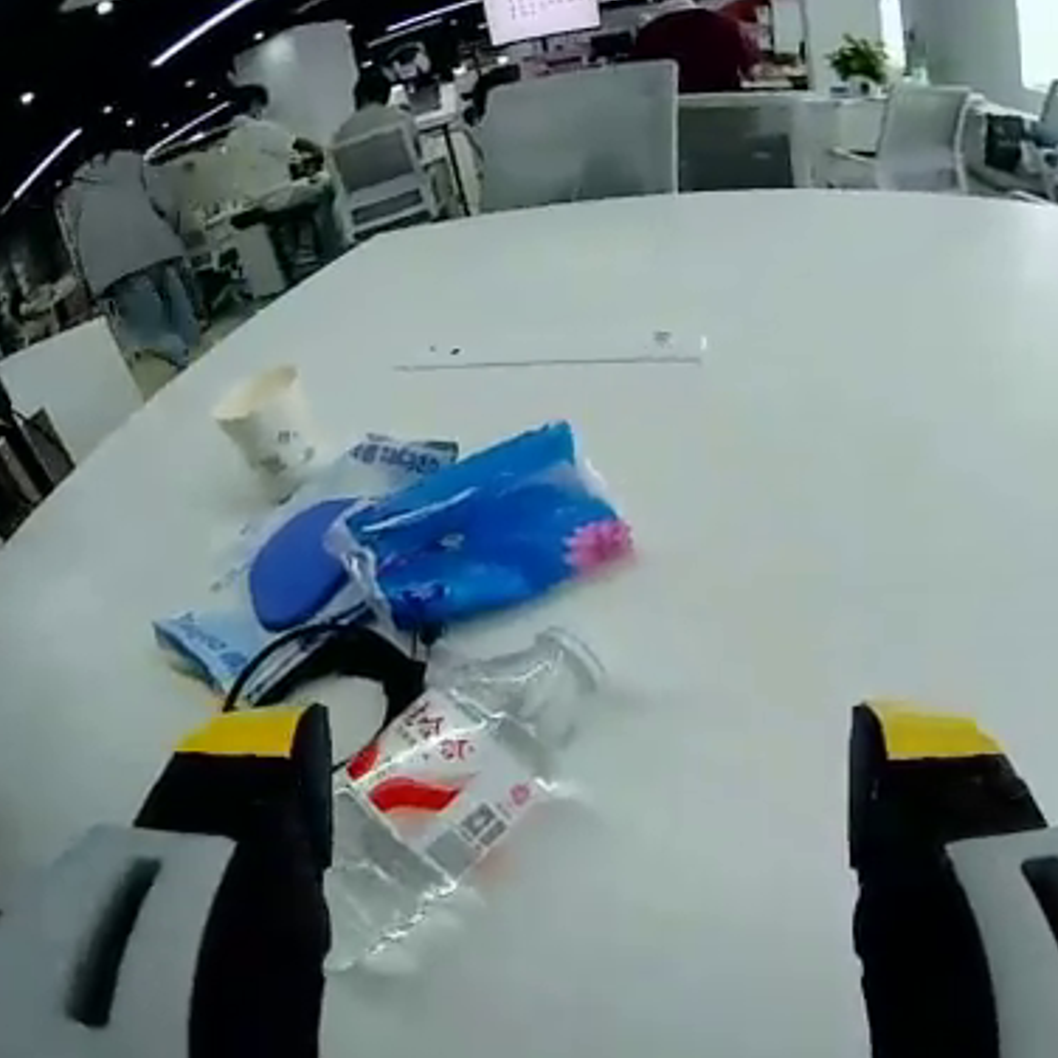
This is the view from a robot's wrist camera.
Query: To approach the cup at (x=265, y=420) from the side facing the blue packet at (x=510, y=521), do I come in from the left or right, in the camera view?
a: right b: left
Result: a
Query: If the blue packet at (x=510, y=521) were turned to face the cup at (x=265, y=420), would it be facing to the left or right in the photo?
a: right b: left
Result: b
